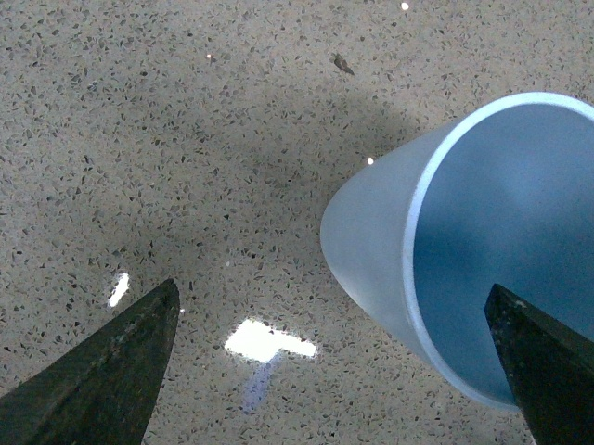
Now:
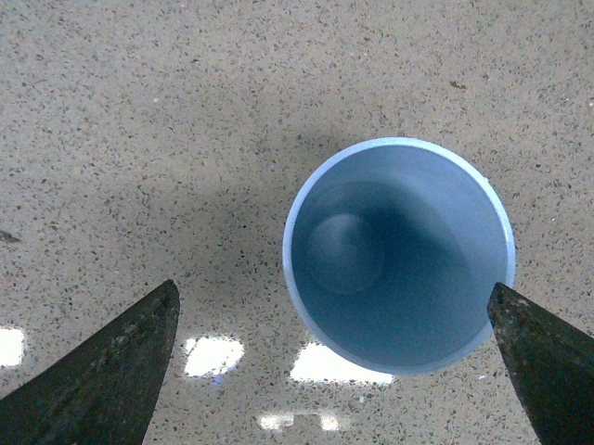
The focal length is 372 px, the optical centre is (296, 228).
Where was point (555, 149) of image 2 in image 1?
out of view
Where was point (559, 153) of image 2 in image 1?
out of view
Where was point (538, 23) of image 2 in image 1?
out of view
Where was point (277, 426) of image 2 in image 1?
hidden
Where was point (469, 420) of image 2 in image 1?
out of view
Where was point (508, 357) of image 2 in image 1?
on the gripper
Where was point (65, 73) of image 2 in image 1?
out of view
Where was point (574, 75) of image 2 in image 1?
out of view
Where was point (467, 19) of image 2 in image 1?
out of view
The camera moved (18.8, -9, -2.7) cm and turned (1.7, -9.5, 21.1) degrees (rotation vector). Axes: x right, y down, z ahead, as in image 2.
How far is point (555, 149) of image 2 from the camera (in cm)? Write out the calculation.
Match in image 1: out of view, so can't triangulate
Depth ~ 23.7 cm
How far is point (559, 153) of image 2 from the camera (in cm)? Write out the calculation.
Match in image 1: out of view, so can't triangulate
Depth ~ 23.7 cm
